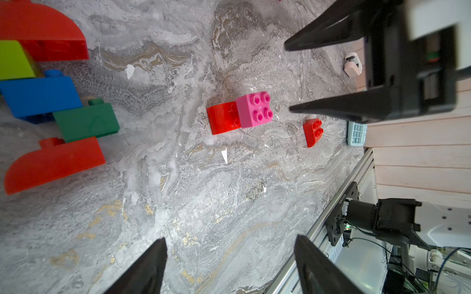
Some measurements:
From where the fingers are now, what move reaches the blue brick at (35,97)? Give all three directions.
11.6 cm to the left, 7.0 cm up, 3.8 cm forward
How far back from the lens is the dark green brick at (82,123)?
11.0 cm
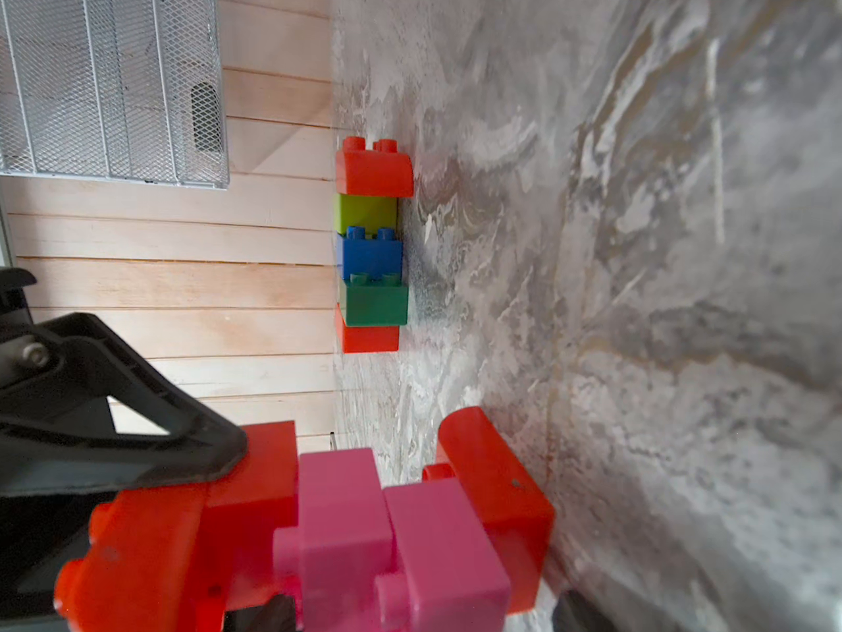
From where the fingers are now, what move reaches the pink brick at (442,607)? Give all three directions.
0.2 cm to the right, 1.4 cm up, 0.8 cm back
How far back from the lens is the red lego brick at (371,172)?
20.8 cm
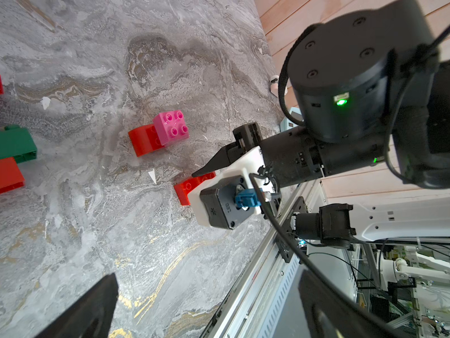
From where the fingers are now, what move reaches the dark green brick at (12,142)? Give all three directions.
15.3 cm to the left, 4.1 cm up, 8.0 cm forward
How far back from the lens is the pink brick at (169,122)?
22.0 cm
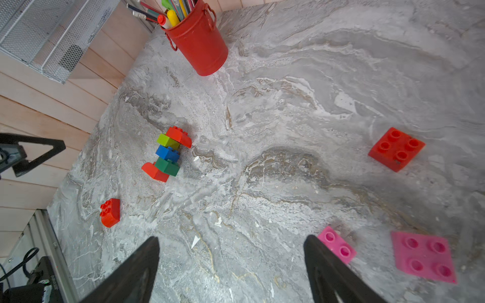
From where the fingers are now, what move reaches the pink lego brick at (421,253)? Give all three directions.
16.6 cm to the right, 5.5 cm down, 3.4 cm forward
